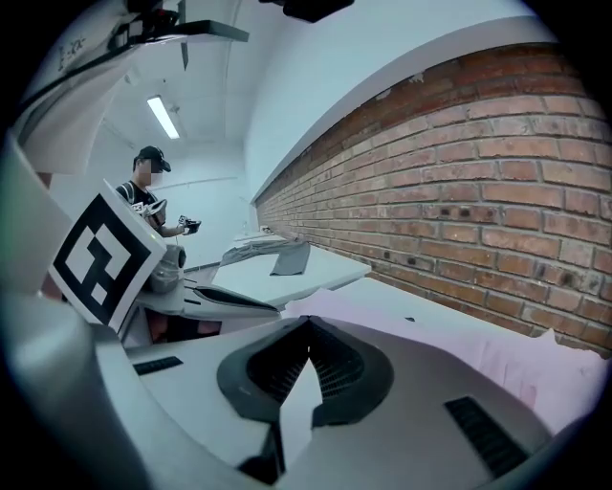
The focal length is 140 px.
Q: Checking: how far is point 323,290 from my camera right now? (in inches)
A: approx. 14.9 inches
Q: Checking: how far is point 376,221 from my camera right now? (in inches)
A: approx. 21.9 inches
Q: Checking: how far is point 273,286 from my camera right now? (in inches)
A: approx. 17.4 inches
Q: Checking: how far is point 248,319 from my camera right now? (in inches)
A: approx. 4.2 inches
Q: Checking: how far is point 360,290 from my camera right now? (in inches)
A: approx. 14.2 inches
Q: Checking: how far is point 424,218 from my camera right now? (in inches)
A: approx. 15.1 inches
